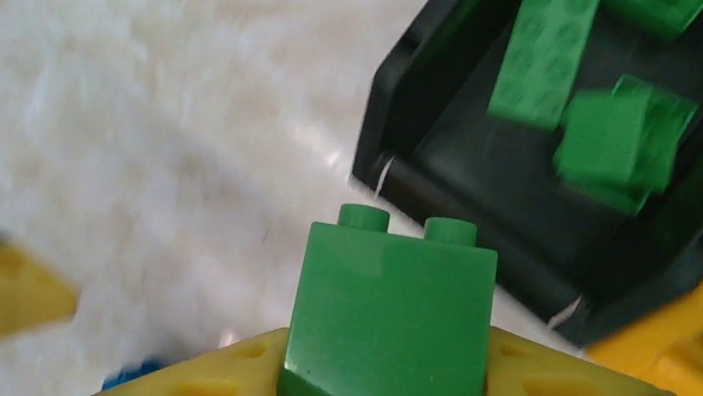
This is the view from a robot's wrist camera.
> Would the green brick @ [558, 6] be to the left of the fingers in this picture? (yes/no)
No
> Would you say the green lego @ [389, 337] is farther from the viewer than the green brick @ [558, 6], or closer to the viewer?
Closer
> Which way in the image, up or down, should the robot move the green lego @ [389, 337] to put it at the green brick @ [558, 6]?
Up
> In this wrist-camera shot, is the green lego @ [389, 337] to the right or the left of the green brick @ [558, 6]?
Left
